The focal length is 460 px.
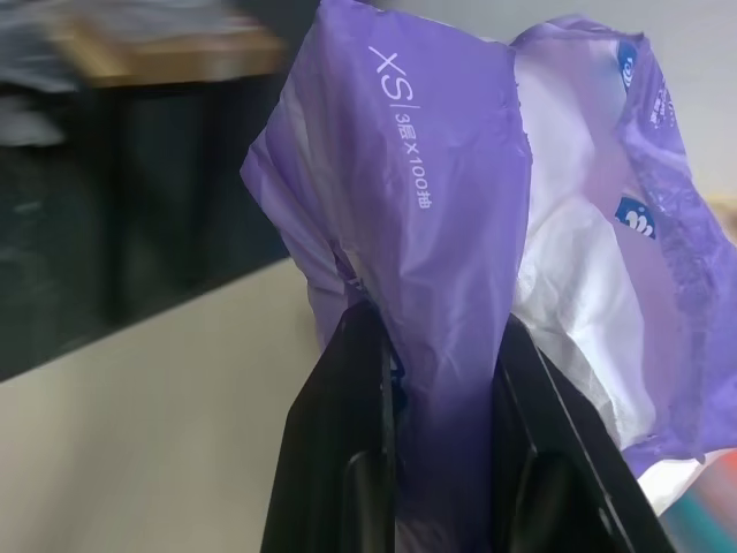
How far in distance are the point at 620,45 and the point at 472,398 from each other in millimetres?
136

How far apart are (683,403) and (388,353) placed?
0.291 feet

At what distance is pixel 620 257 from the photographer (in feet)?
0.396

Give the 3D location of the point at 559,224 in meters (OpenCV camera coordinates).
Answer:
(0.048, -0.014, 0.114)

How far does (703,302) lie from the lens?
12.8cm

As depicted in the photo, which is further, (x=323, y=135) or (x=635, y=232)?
(x=635, y=232)

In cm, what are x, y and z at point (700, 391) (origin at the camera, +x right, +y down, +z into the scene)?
(8.3, 2.8, 11.2)

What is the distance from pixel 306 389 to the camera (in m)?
0.064

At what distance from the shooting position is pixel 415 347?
6.6 centimetres

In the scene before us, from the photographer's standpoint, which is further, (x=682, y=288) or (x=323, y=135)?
(x=682, y=288)

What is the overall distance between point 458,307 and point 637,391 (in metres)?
0.065

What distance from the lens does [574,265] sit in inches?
4.30

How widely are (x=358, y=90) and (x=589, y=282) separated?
0.237ft

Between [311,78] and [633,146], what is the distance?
10.9 cm

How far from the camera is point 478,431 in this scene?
66 millimetres

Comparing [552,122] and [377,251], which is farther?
[552,122]

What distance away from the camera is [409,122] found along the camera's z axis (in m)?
0.073

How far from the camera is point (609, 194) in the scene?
130 mm

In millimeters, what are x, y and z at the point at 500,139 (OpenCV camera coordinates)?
(24, -25, 81)

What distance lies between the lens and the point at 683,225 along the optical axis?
139 millimetres
